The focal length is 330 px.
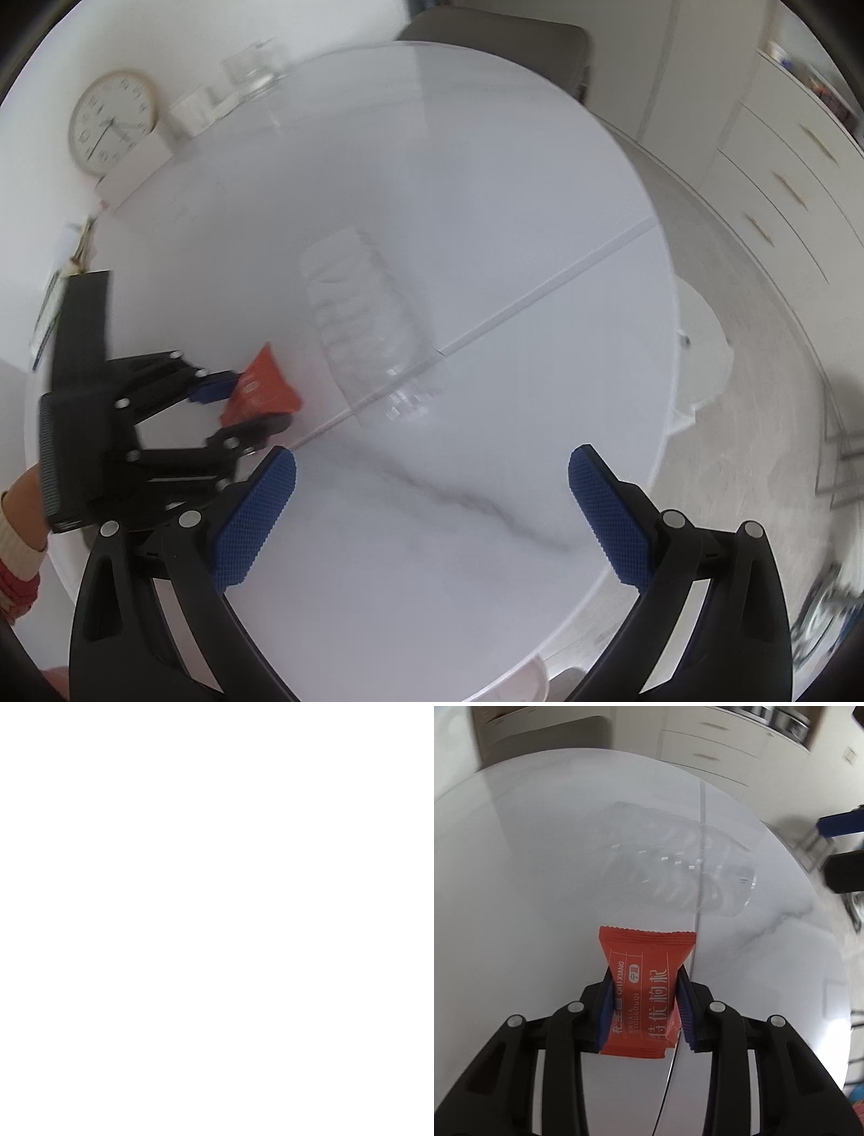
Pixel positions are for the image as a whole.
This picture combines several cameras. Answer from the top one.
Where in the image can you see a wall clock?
[110, 129]

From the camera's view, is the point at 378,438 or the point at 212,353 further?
the point at 212,353

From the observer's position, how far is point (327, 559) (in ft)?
0.603

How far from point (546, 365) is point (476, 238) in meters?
0.115

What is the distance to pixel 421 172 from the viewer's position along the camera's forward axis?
0.946 feet

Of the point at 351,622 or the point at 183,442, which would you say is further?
the point at 183,442

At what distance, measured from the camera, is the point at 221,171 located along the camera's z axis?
1.166 ft

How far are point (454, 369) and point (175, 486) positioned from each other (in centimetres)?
18.0

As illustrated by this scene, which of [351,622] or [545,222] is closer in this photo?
[351,622]

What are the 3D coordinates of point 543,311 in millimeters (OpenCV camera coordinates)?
(79, -32, 226)

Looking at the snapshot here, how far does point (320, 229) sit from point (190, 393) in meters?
0.180

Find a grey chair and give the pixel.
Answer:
(496, 38)

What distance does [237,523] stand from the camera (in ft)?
0.219

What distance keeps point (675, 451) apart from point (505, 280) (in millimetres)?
1000

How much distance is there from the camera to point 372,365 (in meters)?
0.168

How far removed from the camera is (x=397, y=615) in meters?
0.167

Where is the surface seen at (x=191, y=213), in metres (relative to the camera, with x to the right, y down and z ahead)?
(-0.319, -0.191, 0.330)

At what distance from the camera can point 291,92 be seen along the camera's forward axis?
42.6 centimetres

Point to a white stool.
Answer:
[702, 345]

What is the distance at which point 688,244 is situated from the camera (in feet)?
3.514
